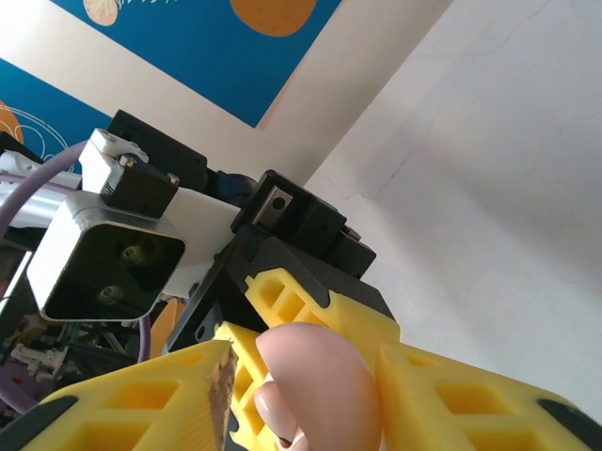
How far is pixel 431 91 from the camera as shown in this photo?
52.2 cm

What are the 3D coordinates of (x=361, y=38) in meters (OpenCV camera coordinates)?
(0.111, -0.332, 0.653)

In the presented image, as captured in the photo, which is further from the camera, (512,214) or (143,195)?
(512,214)

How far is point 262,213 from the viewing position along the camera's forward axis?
168mm

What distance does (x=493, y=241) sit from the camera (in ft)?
1.127

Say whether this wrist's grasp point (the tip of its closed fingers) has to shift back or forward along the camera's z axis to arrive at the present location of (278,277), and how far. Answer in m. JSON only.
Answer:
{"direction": "forward", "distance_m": 0.039}

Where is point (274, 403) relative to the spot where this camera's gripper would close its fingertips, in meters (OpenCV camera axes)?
(-0.008, 0.013, 0.003)

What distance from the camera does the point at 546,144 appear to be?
0.342m

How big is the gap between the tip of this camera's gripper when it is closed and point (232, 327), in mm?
58

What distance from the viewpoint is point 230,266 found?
0.154 metres

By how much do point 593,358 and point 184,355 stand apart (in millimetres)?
285

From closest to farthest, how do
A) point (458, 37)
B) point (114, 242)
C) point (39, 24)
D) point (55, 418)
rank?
1. point (55, 418)
2. point (114, 242)
3. point (458, 37)
4. point (39, 24)

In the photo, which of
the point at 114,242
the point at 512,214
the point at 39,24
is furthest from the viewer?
the point at 39,24

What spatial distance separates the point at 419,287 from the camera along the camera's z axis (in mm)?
392

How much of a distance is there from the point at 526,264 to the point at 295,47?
1.700 feet

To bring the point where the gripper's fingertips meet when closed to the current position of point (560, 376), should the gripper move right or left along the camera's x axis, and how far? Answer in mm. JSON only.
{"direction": "right", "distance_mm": 182}

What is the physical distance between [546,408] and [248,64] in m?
0.676

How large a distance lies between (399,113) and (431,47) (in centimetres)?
11.7

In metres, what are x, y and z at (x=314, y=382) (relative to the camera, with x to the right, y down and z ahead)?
(0.003, 0.034, 0.080)

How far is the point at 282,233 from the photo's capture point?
6.91 inches

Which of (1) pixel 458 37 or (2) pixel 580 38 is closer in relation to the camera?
(2) pixel 580 38

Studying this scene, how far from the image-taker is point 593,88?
328mm

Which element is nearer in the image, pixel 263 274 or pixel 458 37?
pixel 263 274

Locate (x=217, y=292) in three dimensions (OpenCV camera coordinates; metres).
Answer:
(-0.036, 0.030, 0.162)

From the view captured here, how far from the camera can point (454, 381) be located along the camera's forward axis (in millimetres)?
70

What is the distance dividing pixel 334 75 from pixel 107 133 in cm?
60.2

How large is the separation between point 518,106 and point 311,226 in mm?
334
